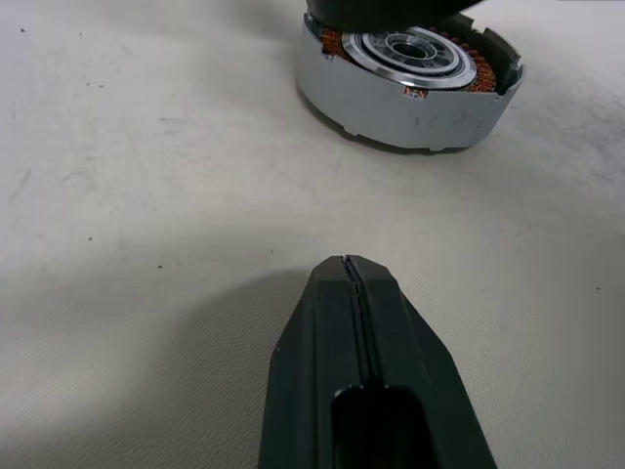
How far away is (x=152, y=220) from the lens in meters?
0.112

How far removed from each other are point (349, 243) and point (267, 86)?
0.296 ft

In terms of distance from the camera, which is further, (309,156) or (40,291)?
(309,156)

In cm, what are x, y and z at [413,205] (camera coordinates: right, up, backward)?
(3.6, 1.1, -13.5)

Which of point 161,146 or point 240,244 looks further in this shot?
point 161,146

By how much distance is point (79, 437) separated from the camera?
76 millimetres

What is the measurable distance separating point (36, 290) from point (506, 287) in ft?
0.425

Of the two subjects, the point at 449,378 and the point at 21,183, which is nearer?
the point at 449,378

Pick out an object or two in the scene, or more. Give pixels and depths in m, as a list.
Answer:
- housing (410, 82): 0.144 m

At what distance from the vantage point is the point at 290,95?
0.549ft

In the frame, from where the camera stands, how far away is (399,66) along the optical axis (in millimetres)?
147

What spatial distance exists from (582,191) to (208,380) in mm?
161

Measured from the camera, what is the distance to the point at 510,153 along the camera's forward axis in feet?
0.544

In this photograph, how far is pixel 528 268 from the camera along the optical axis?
0.409 feet

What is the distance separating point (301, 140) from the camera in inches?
5.82

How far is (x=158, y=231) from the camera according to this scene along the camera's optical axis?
0.110 m

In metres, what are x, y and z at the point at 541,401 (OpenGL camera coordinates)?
(0.059, -0.042, -0.097)

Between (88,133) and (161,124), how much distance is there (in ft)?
0.080
